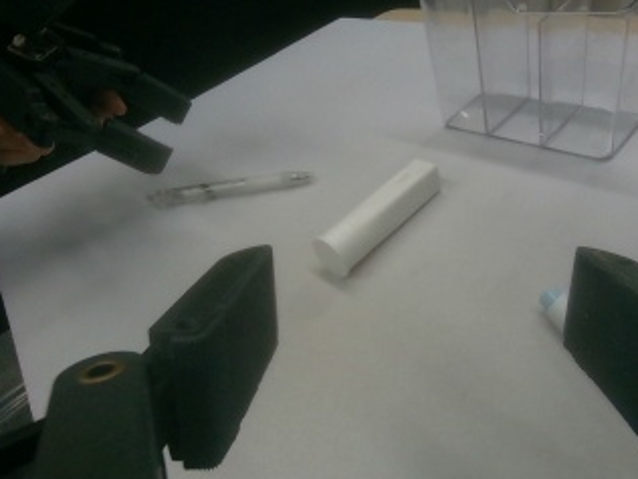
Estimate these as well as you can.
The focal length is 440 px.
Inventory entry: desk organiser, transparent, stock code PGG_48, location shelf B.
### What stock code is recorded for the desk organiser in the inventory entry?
PGG_48

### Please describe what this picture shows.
The picture shows a white tabletop holding a clear pen, a white elongated object and a transparent compartmented container, with dark gripper fingers visible in the foreground and another dark gripper at the upper left.

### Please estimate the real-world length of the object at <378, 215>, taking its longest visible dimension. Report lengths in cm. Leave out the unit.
9.1

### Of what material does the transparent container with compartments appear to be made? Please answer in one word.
Plastic

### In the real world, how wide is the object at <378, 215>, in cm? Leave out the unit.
2.4

